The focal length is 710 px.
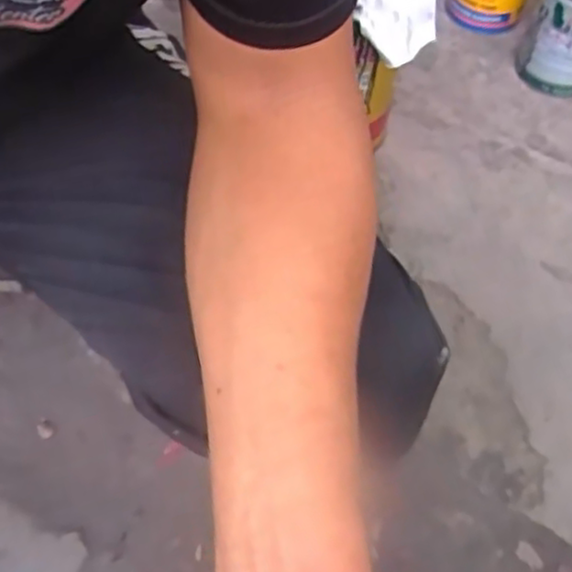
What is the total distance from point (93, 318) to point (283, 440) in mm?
177

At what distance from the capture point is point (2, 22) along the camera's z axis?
0.280m

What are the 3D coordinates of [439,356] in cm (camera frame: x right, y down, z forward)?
(8.7, 4.0, 40.6)

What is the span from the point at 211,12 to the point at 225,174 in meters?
0.072

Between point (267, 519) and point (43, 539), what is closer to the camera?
point (267, 519)

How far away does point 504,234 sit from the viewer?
2.534 ft

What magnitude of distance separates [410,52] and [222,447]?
48.7cm

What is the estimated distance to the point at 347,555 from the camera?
0.842 feet

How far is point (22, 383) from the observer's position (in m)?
0.661

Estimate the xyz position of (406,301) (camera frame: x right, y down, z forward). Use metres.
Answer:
(0.069, 0.009, 0.409)

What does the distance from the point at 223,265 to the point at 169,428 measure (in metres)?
0.131

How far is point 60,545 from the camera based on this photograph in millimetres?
588

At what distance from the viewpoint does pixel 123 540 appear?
0.604 m

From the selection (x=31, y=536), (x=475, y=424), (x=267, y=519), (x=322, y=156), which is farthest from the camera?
(x=475, y=424)

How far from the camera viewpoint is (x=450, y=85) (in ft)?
2.934

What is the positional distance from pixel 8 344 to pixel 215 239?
43.1cm

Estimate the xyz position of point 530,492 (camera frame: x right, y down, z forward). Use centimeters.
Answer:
(21.3, 18.0, 62.9)

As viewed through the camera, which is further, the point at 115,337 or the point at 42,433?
the point at 42,433

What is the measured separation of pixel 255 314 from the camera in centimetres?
29.9

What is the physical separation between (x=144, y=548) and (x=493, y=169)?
553 millimetres

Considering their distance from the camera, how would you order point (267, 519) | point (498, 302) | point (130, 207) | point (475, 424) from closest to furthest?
1. point (267, 519)
2. point (130, 207)
3. point (475, 424)
4. point (498, 302)

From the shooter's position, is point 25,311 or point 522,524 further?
point 25,311

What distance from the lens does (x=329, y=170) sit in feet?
1.044
